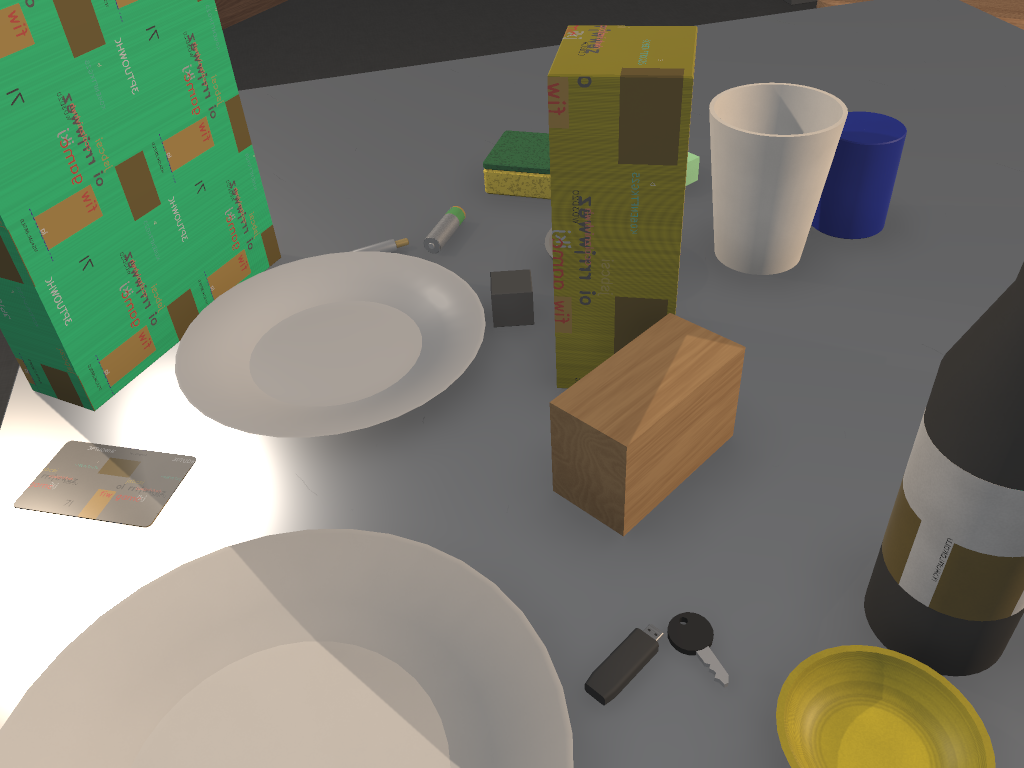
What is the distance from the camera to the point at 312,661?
399 mm

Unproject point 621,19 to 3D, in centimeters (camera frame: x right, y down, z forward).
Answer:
(39.8, -132.5, 321.3)

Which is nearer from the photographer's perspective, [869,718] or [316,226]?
[869,718]

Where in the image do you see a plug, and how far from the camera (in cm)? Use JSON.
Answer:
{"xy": [623, 664], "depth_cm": 38.5}

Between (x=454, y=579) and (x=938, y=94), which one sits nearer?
(x=454, y=579)

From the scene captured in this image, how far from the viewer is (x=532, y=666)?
0.370 metres

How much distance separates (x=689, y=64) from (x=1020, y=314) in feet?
0.653

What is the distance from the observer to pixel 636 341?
1.542 ft

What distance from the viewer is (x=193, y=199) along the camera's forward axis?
58.2cm

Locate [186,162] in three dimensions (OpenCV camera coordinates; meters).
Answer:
(-0.209, -0.142, 0.569)

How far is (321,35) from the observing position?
3.263 metres

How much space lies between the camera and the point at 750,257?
0.616 metres

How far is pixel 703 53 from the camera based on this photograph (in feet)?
3.148

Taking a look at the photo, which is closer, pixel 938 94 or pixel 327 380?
pixel 327 380

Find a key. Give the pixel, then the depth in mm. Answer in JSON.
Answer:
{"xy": [696, 642], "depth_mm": 396}

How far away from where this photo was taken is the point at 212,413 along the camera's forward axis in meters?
0.514

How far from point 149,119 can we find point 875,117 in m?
0.493

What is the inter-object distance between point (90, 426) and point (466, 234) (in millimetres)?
304

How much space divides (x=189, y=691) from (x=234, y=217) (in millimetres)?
346
